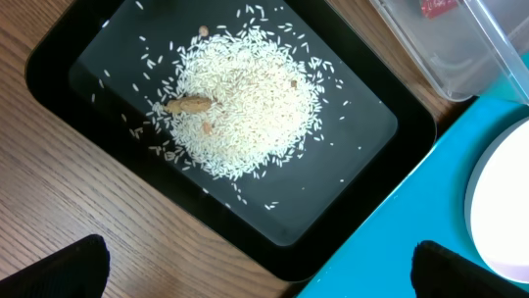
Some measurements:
To center the gripper on the black tray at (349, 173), go left or right?
A: left
B: right
B
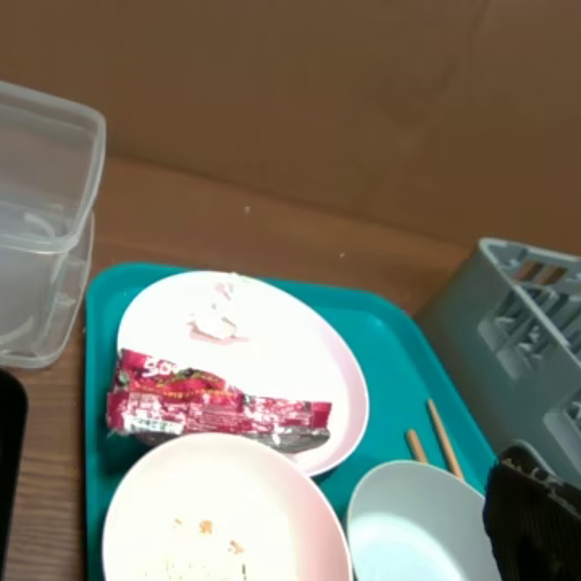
To center the gripper on the red-and-white wrapper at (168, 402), go left or right?
A: left
B: right
A
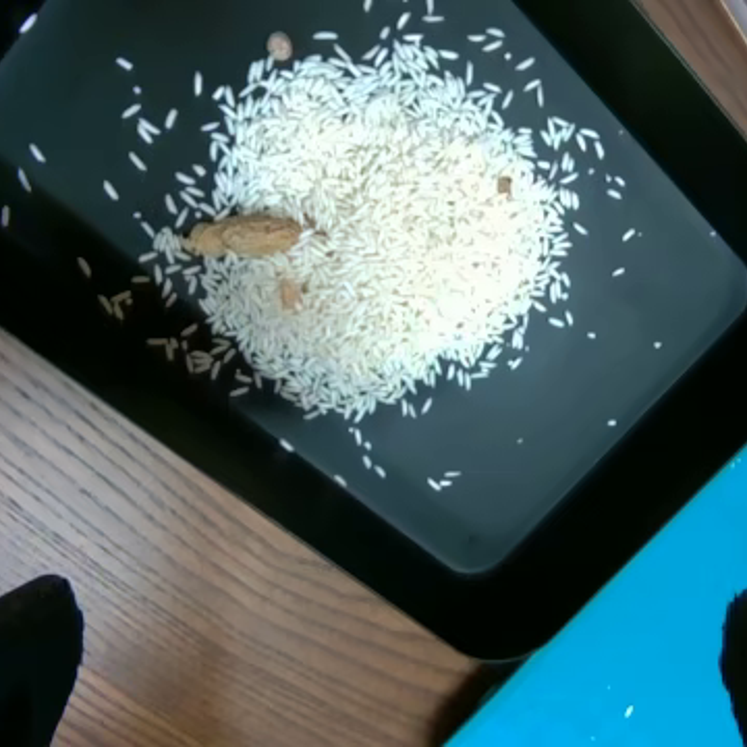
To center the gripper on the black tray at (488, 561), go left or right?
A: left
B: right
B
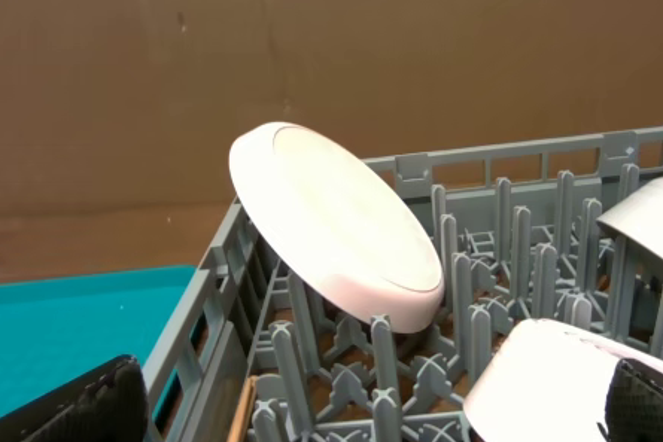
To center the gripper on the thin wooden stick, go left or right?
A: left
B: right
A
